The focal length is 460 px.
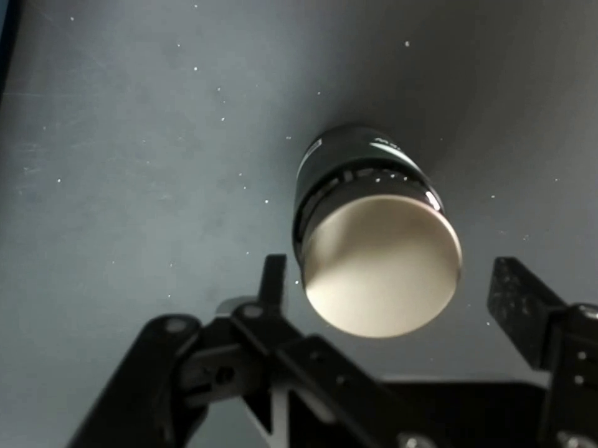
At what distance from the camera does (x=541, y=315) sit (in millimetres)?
126

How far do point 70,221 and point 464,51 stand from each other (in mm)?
248

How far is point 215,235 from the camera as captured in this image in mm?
283

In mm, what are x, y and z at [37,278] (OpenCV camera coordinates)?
(-168, 35, 298)

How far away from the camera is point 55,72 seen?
25.0 cm

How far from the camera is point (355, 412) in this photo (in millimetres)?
77

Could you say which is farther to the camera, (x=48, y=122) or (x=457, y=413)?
(x=48, y=122)

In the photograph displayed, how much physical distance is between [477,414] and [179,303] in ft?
0.802

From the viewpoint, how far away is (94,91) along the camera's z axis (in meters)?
0.253

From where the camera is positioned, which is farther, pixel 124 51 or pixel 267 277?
pixel 124 51

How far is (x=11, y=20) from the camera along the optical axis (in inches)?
9.48

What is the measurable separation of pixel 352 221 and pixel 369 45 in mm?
130

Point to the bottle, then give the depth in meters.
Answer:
[378,230], 0.152 meters

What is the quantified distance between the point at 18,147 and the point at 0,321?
0.408ft

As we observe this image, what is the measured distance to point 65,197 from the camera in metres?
0.277

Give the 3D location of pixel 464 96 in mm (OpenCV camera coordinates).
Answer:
(90, -70, 248)

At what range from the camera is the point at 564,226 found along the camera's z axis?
10.84 inches

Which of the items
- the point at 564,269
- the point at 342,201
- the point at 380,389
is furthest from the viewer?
the point at 564,269
